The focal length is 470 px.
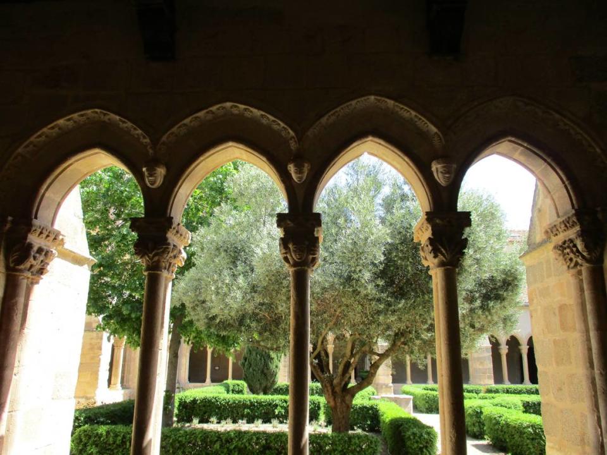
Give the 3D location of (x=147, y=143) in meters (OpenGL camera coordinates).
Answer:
(-1.16, 0.62, -3.49)

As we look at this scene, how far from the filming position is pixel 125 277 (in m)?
8.95

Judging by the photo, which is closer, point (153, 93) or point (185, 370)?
point (153, 93)

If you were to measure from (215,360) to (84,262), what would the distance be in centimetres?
1828

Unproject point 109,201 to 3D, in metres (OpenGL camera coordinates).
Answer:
(-3.85, 0.51, -9.34)

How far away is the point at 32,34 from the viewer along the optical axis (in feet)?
12.3

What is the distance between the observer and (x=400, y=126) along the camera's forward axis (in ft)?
11.3

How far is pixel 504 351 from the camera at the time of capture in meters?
16.7

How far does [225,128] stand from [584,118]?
256cm

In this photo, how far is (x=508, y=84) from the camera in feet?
11.2

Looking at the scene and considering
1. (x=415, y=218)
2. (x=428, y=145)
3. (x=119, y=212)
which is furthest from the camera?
(x=119, y=212)

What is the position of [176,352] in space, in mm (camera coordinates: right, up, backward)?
(-2579, -2553, -9594)

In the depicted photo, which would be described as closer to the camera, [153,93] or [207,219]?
[153,93]

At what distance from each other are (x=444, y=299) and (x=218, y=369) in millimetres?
20087

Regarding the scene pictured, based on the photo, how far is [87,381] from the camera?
42.8 ft

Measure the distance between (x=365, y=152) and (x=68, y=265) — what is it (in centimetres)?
286

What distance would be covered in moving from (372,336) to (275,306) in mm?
1586

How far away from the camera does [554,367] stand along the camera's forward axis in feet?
12.1

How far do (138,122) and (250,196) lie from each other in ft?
18.2

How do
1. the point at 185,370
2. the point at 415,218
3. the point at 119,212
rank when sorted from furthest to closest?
the point at 185,370
the point at 119,212
the point at 415,218

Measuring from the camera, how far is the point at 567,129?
10.9 ft

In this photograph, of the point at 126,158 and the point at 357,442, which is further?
the point at 357,442

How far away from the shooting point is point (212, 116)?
3.55 metres
